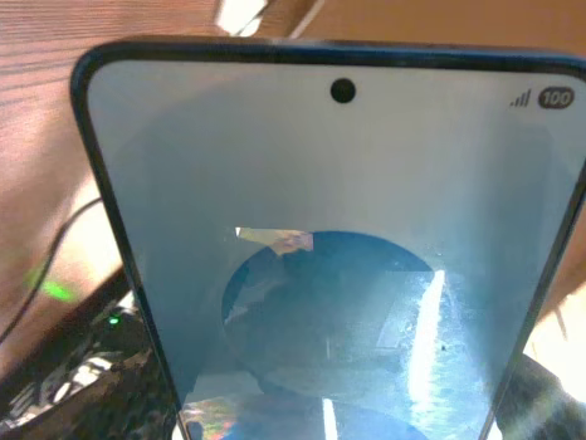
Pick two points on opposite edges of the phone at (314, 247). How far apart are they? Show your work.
Physical span ≈ 7.9 cm
Endpoints: (117, 242), (561, 254)
Apparent span = sqrt((561 - 117)^2 + (254 - 242)^2) = 444 px
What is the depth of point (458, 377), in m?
0.088
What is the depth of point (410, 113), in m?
0.061
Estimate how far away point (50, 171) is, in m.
0.299
